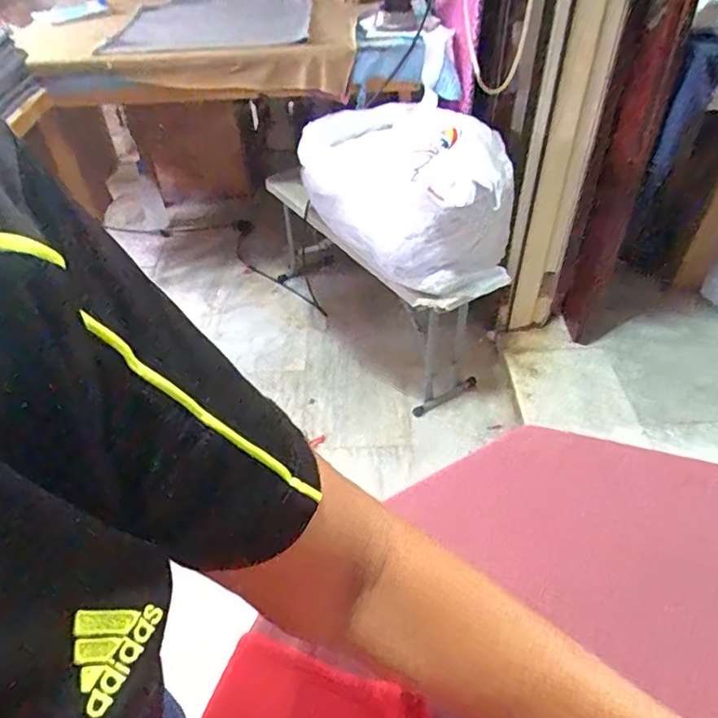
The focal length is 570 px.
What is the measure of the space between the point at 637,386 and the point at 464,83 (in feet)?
3.122

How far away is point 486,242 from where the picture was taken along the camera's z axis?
4.095 feet

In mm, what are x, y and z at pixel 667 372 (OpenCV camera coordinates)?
(868, 38, 1589)

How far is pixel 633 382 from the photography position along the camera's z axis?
161.8 centimetres

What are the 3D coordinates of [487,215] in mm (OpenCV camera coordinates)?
(271, -304, 1194)

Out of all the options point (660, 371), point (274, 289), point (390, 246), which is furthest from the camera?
point (274, 289)

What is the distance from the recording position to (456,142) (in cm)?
121.1

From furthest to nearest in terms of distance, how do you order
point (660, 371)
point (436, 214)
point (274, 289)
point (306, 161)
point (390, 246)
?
point (274, 289) → point (660, 371) → point (306, 161) → point (390, 246) → point (436, 214)

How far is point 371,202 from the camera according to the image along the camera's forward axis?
4.183ft

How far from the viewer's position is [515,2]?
106.0cm

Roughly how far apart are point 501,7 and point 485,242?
0.465m

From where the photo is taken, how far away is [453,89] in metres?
1.386

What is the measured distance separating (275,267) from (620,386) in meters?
1.216

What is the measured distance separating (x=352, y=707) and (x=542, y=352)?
145.8cm

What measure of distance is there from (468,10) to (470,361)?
2.983ft

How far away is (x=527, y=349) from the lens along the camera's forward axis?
1672 millimetres

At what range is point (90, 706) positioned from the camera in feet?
0.576

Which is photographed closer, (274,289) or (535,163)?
(535,163)

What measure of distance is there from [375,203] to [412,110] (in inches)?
12.61

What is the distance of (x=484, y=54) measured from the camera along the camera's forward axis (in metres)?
1.281

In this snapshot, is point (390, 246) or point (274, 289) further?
point (274, 289)

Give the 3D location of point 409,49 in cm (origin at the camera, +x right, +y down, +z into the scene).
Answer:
(11.8, -73.3, 133.7)

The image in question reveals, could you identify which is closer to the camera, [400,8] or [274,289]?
[400,8]
